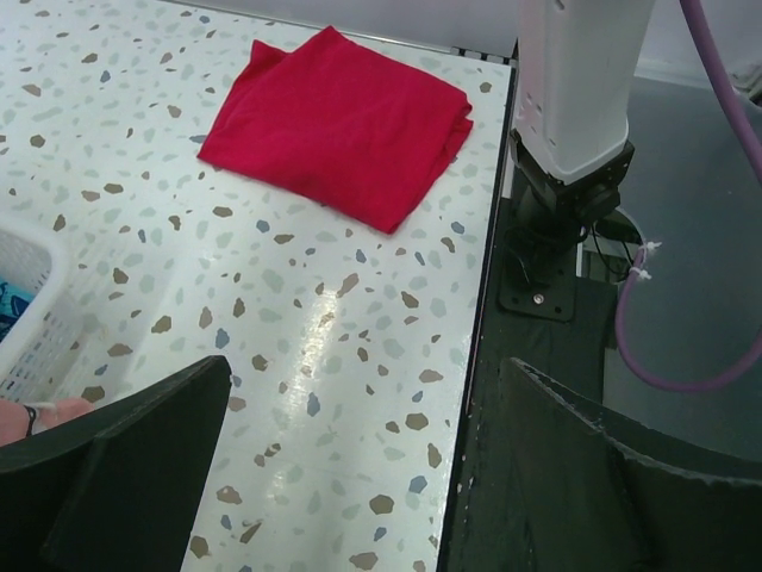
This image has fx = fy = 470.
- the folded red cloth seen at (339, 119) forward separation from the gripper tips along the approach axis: 15.5 inches
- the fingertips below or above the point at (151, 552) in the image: above
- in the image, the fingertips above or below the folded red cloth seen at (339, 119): below
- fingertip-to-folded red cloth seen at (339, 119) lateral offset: 1.7 inches left
